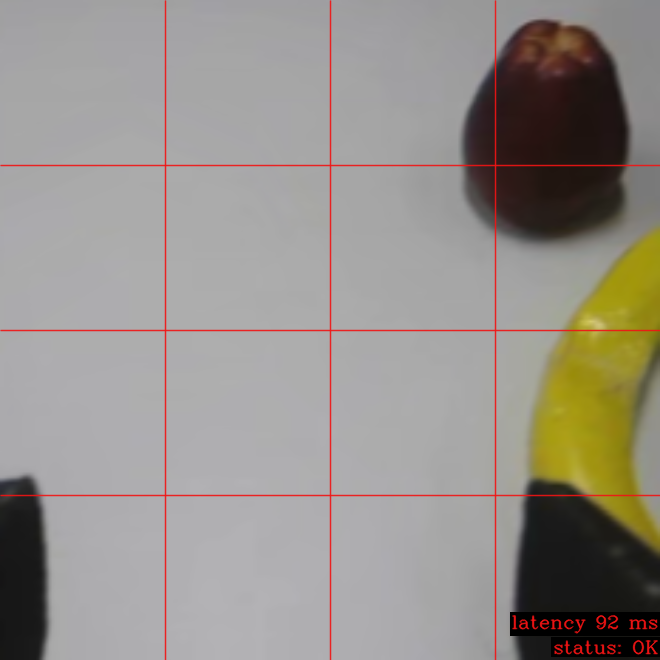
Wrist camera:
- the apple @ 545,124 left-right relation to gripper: Right
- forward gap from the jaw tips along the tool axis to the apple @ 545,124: 12.0 in
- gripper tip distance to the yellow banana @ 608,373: 10.3 in
